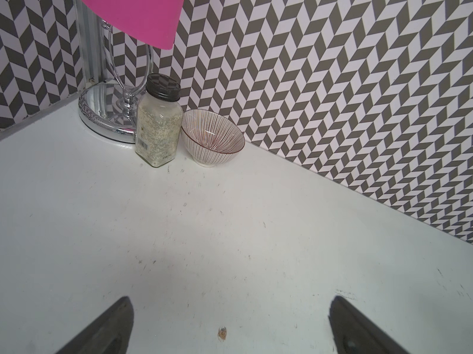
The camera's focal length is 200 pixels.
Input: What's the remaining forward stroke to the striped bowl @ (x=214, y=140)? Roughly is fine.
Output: 33 centimetres
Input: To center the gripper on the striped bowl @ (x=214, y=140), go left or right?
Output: left
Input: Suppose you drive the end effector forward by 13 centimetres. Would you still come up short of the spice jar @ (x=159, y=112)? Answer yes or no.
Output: yes
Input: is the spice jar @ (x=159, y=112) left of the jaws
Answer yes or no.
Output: yes
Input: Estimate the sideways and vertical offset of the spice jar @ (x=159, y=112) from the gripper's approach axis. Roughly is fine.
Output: left 9 centimetres; up 6 centimetres
